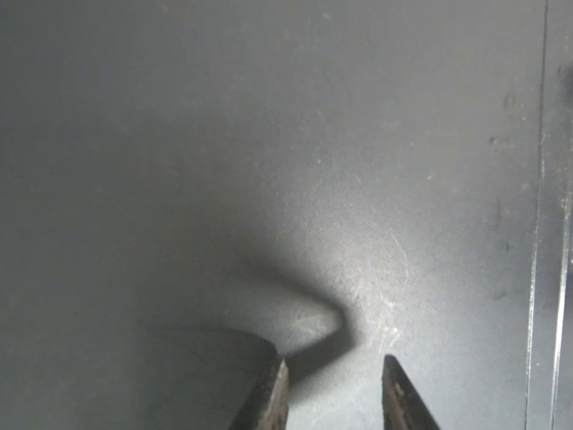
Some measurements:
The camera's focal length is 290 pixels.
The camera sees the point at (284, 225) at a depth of 0.09 m.
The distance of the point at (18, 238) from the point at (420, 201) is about 0.12 m.
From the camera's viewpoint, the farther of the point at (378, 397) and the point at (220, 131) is the point at (378, 397).
